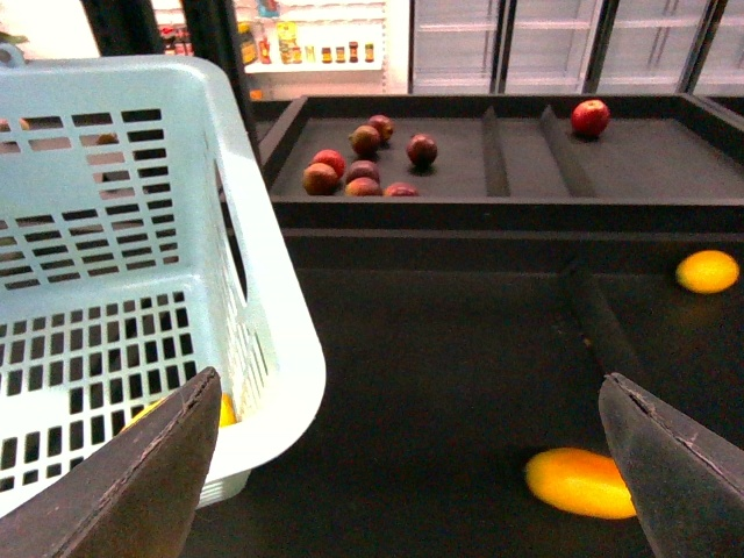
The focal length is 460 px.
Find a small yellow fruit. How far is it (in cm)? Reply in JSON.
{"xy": [706, 272], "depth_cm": 70.8}
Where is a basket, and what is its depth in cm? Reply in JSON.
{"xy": [124, 299], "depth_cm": 39.9}
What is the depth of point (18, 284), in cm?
36.5
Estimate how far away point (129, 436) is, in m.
0.076
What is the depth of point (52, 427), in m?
0.331
